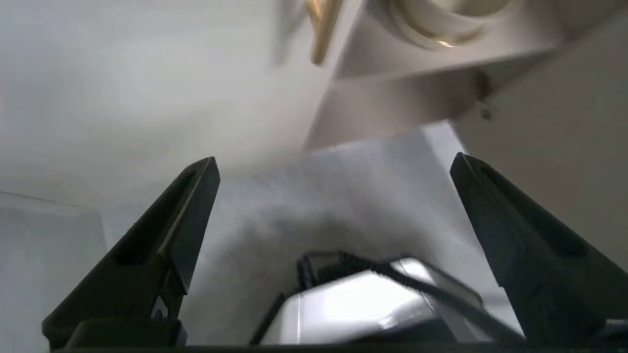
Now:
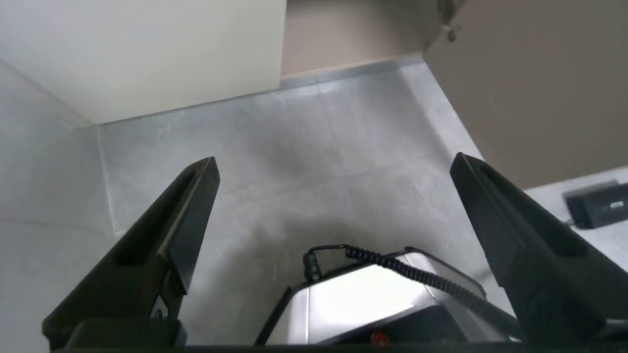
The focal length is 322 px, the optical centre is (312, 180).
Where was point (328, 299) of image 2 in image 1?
[320, 304]
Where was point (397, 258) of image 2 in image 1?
[392, 263]
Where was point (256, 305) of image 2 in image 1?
[248, 308]
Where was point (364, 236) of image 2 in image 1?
[360, 239]
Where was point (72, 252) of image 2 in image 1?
[57, 253]
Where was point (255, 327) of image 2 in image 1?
[247, 331]
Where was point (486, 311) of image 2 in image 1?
[484, 320]
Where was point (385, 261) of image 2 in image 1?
[379, 267]
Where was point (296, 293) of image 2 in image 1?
[288, 299]
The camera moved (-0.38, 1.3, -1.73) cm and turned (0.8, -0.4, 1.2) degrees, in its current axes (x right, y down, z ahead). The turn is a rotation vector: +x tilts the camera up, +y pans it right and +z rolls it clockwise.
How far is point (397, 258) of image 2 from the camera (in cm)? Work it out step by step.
In image 1: (392, 263)
Lens distortion: small
Corrected for the turn = (392, 263) rotated by (-0.8, 0.4, -1.2) degrees = (396, 266)
Shift in y = 266 - 258 = 8 px, too small to triangulate
Depth ≈ 55.2 cm
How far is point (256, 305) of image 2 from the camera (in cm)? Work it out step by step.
In image 1: (248, 308)
Lens distortion: small
Corrected for the turn = (248, 308) rotated by (-0.8, 0.4, -1.2) degrees = (253, 314)
Shift in y = 314 - 305 = 9 px, too small to triangulate
Depth ≈ 72.8 cm
